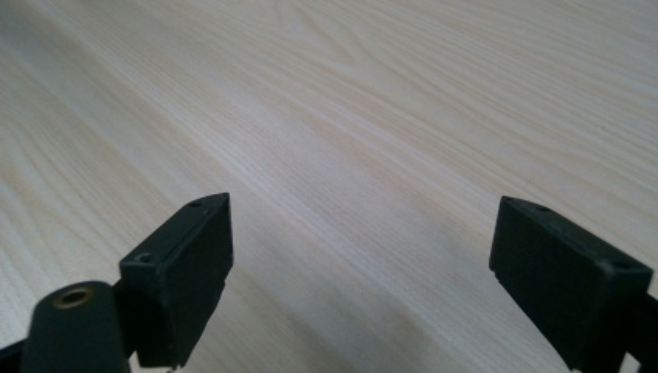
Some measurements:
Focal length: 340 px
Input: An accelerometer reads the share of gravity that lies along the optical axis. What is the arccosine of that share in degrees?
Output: 32 deg
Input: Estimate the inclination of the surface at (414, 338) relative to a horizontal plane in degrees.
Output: 0 deg
